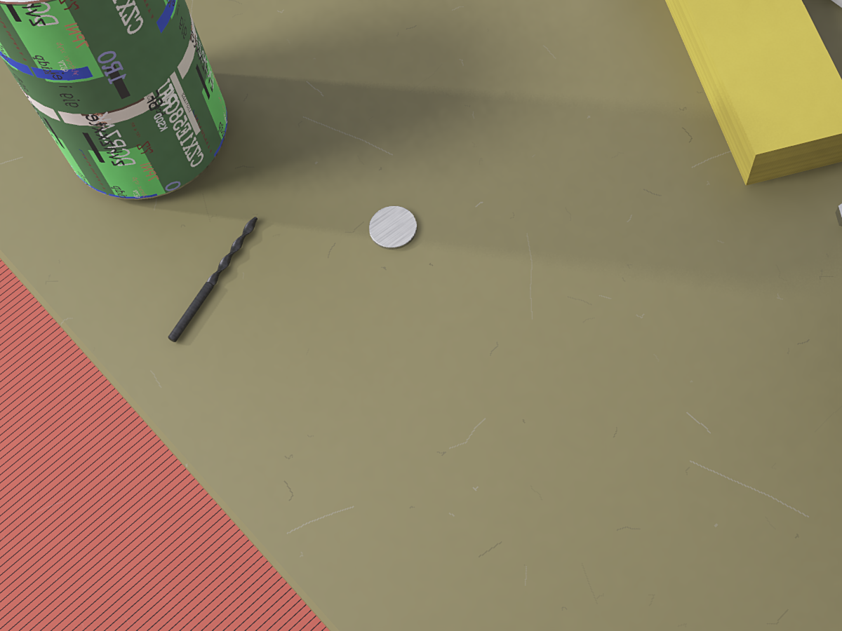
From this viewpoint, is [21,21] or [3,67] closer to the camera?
[21,21]

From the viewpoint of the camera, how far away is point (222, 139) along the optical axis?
1.502 ft

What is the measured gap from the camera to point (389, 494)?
39.6 centimetres

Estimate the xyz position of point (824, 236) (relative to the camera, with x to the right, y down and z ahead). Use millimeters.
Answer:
(148, -29, 425)

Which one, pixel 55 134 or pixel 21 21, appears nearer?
pixel 21 21

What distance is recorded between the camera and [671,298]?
419 millimetres

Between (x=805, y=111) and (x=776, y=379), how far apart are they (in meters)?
0.101

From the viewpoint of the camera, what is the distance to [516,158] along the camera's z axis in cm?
45.0

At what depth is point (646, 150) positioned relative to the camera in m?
0.447

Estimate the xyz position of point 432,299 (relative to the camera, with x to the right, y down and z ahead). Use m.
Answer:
(0.004, -0.006, 0.427)

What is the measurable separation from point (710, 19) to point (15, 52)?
255 millimetres

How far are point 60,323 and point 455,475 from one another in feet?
0.530

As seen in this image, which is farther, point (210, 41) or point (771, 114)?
point (210, 41)

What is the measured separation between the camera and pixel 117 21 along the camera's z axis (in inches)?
14.51

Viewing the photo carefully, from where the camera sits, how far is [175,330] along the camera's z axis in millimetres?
426

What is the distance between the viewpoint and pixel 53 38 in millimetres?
365

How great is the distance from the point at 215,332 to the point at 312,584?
102mm
